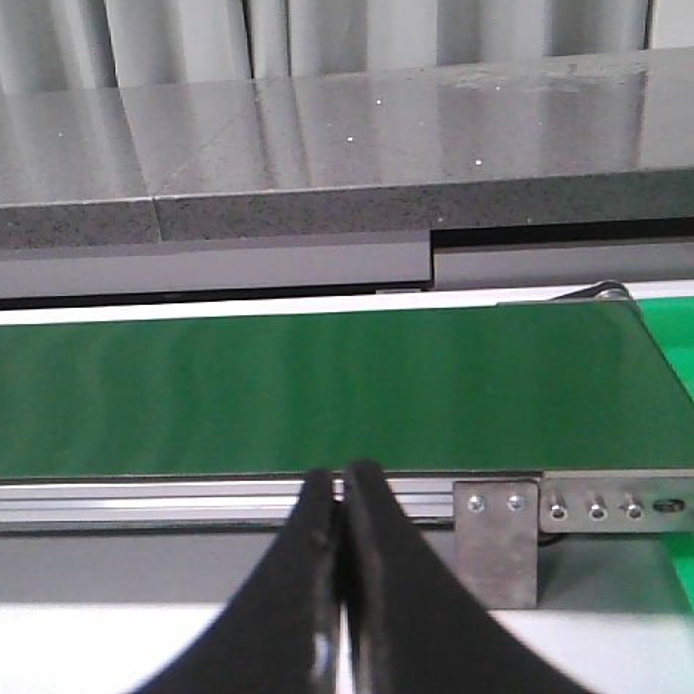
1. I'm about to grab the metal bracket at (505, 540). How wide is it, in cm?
Best guess: 3.0 cm.
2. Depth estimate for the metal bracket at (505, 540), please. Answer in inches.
10.8 in, roughly.
